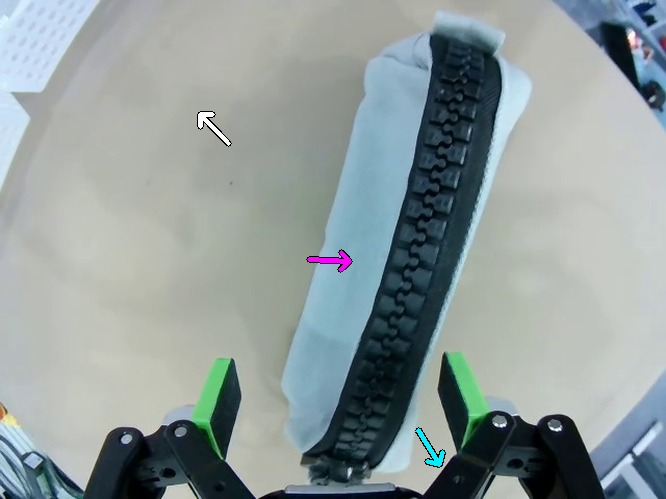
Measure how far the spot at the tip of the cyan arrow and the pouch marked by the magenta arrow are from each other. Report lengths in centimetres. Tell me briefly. Straight line: 16.4 cm.
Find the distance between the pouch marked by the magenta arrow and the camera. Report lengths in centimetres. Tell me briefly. About 19.7 cm.
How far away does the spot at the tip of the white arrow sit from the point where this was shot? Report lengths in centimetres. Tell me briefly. It's about 20.5 cm away.
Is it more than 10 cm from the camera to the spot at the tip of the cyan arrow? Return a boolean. true
